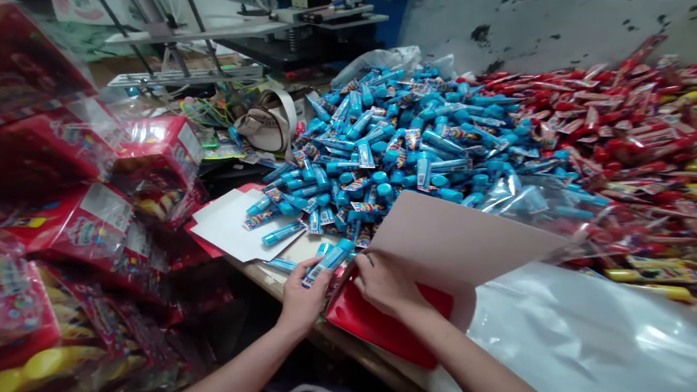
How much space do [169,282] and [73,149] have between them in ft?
1.433

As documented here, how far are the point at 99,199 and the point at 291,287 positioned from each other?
13.05 inches

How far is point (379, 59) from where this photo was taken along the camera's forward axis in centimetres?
81.0

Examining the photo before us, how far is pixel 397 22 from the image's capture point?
3.061 ft

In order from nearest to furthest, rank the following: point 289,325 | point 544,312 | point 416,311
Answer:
point 289,325, point 416,311, point 544,312

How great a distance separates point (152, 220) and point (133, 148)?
0.203m

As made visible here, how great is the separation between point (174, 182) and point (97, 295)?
249mm

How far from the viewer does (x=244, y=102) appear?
0.628m

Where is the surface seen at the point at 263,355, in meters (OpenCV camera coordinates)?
(-0.099, 0.245, 0.278)

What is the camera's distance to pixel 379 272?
0.388 m

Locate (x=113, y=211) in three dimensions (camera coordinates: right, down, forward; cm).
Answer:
(-36.9, 3.3, 34.6)

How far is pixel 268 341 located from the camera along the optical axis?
290mm

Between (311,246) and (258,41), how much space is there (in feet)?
2.909

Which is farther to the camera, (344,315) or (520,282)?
(520,282)

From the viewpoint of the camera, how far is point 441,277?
41.3 centimetres

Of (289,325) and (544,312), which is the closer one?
(289,325)

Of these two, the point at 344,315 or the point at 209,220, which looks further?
the point at 209,220

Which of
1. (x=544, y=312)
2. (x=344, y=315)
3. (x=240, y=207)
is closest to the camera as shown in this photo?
(x=344, y=315)

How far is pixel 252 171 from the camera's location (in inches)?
24.93

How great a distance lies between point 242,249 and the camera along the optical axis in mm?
484

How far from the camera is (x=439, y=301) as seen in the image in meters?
0.463

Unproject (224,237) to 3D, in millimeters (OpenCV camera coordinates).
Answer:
(-261, 115, 496)

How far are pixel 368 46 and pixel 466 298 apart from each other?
1035 mm
